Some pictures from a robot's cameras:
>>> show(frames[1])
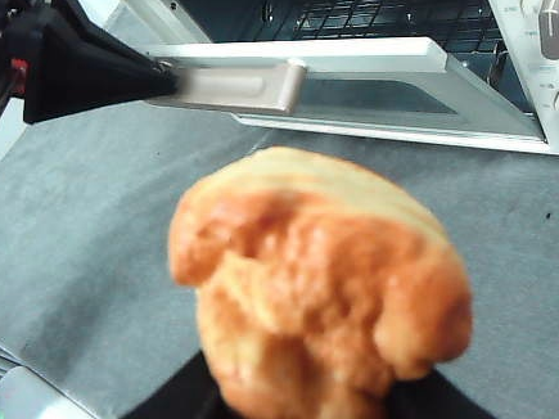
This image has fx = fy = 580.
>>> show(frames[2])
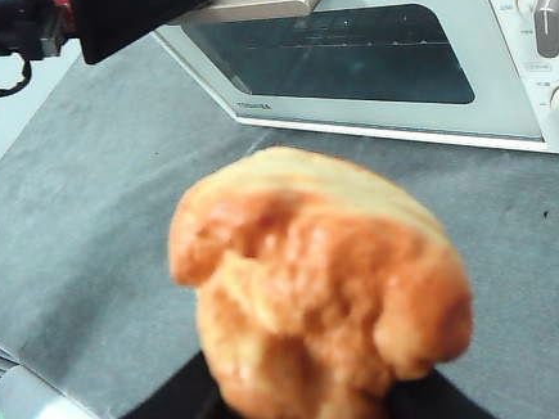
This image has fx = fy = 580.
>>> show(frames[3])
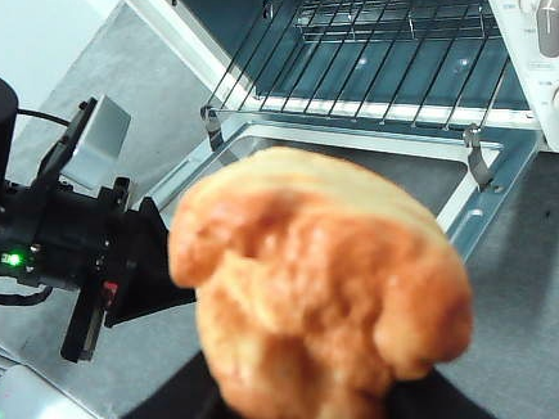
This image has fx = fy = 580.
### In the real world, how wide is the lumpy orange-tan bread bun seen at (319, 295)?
4.1 centimetres

